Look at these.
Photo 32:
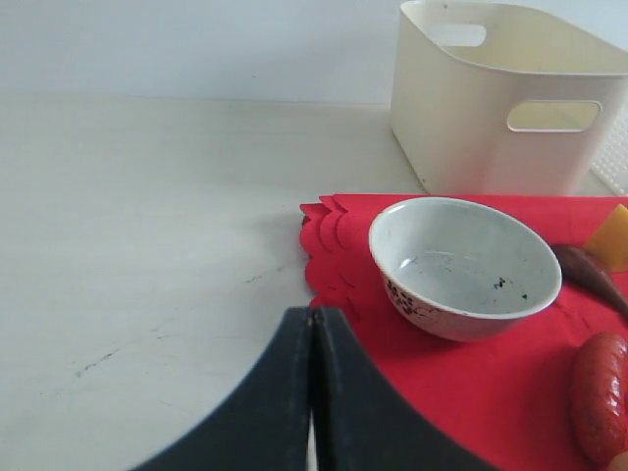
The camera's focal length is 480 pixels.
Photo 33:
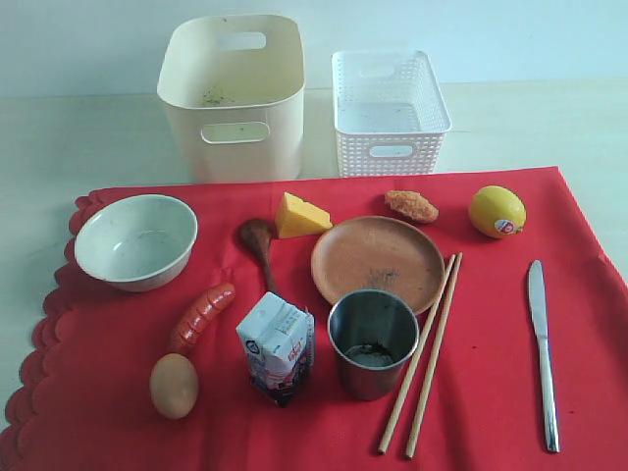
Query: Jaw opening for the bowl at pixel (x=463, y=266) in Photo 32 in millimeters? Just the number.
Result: 113
